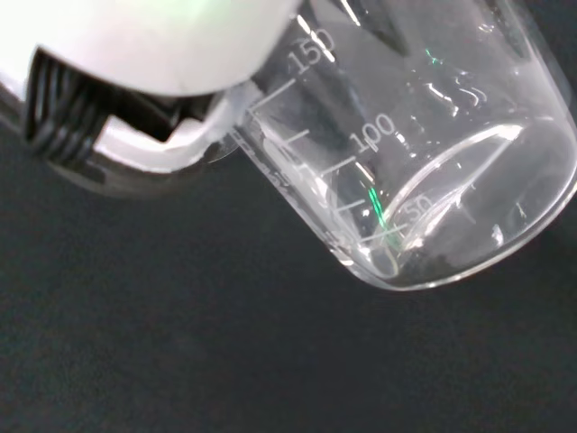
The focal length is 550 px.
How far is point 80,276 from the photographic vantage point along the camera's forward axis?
0.23 metres

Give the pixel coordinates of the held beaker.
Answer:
[423, 180]

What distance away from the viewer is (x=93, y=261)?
0.759 ft

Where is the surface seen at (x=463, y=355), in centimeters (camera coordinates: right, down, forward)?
(7.4, 5.9, 23.7)

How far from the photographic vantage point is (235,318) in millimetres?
231

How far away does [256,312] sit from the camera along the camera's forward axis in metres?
0.23

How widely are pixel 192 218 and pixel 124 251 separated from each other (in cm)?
3.1

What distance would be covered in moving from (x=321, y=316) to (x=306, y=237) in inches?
1.38

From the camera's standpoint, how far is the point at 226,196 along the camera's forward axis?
0.25 meters

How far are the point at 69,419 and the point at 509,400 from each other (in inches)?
7.01

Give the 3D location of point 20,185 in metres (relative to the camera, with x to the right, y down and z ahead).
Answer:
(-0.115, -0.014, 0.237)

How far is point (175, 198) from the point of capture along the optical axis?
24.3 cm

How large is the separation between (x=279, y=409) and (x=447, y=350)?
0.249ft

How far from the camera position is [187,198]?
243mm

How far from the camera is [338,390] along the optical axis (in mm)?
228
